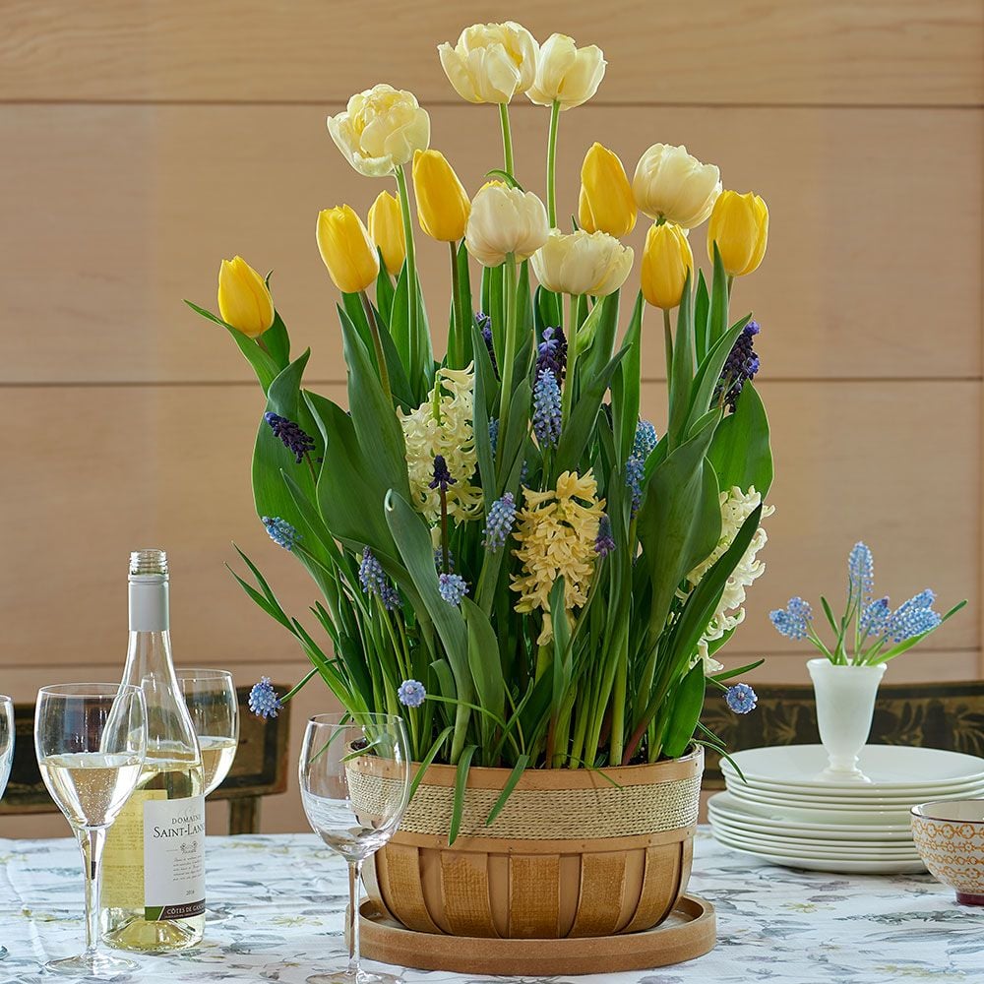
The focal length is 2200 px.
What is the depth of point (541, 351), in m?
1.551
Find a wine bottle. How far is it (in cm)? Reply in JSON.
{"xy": [159, 792], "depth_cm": 161.6}
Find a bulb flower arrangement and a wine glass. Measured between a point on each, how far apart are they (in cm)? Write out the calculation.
Bulb flower arrangement: at (516, 435), depth ≈ 154.3 cm
Wine glass: at (91, 783), depth ≈ 156.4 cm
Gap across the image ≈ 39.1 cm
Depth gap = 156.4 − 154.3 = 2.1 cm
Straight-line distance = √(gap across the image² + depth gap²) = √(39.1² + 2.1²) = 39.2 cm
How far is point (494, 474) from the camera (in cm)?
154.2
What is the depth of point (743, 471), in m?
1.659
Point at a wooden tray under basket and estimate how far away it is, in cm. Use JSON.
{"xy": [539, 952], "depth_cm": 155.8}
